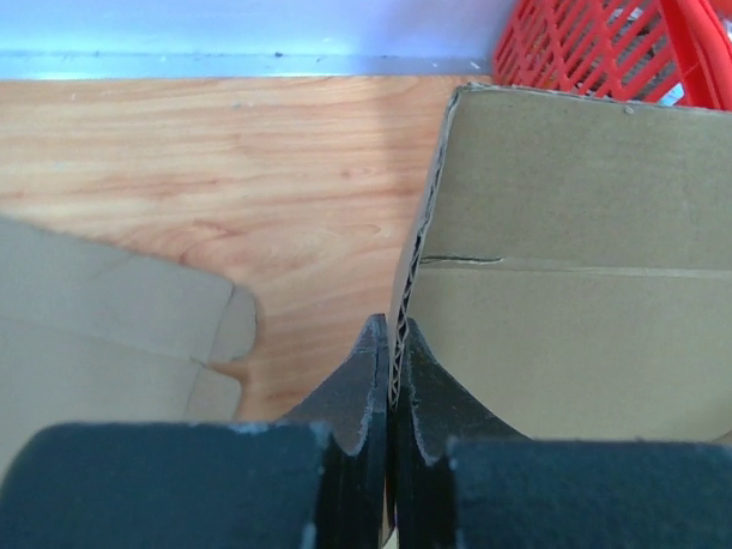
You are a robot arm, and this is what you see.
### A hand reaching in from which edge of the photo is less likely to knock the cardboard at pixel (47, 327), left or right?
right

### If I push the box at pixel (647, 278) from its left side, will it move away from the centre or toward the centre of the photo?
away from the centre

